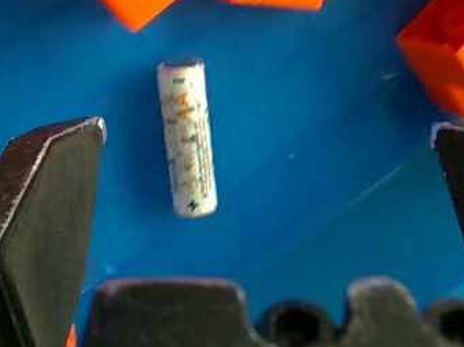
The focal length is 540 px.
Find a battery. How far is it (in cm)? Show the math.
Location: (181, 98)
Endpoints: (179, 62), (195, 217)
Size in the image = sqrt((195 - 179)^2 + (217 - 62)^2) = 156 px
Real size: about 4.7 cm
Distance from the camera = focal length * real size / size in the image = 540 * 4.7 / 156 = 16.3 cm
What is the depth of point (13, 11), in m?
0.141
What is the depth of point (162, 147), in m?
0.167
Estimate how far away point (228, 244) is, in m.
0.183
